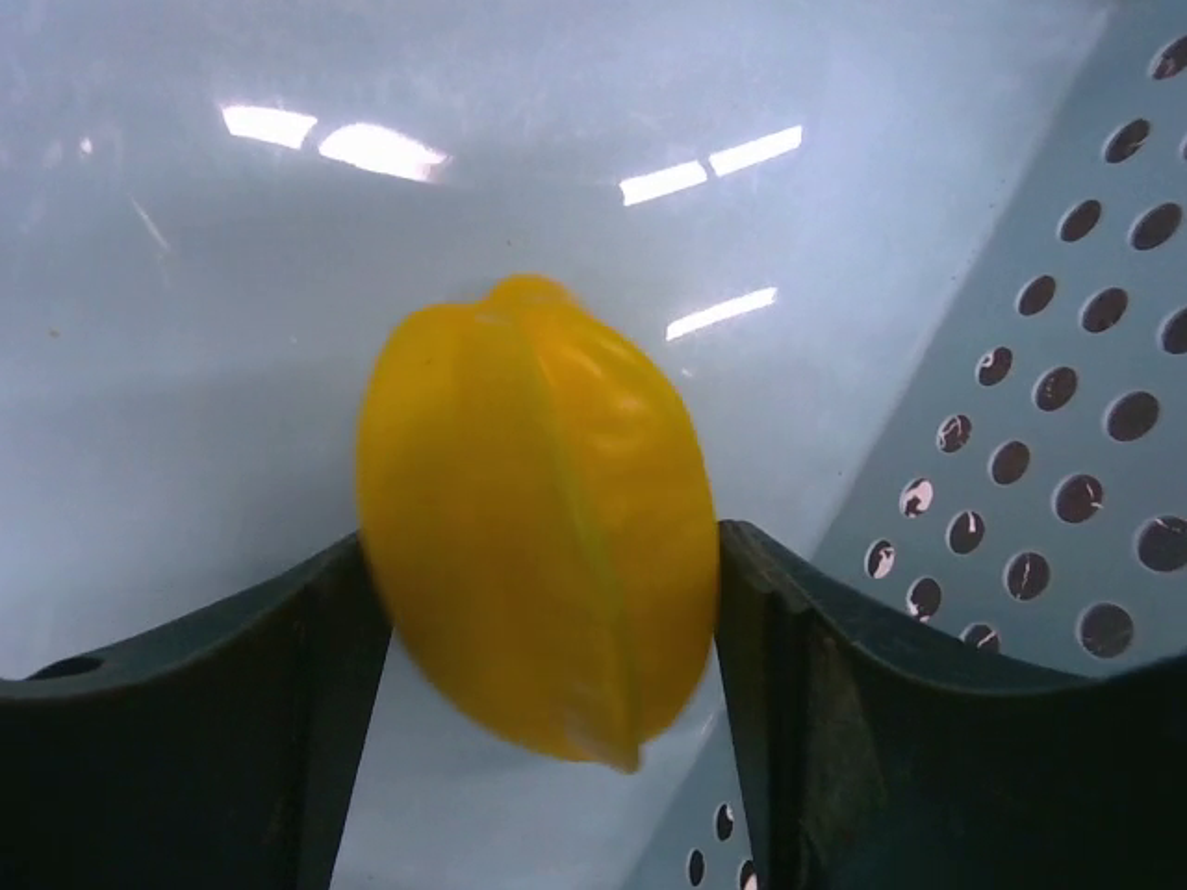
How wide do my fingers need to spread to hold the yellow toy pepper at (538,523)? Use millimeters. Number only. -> 60
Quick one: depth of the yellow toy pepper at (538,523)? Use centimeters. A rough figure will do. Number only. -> 12
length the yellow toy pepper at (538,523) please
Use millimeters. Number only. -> 86
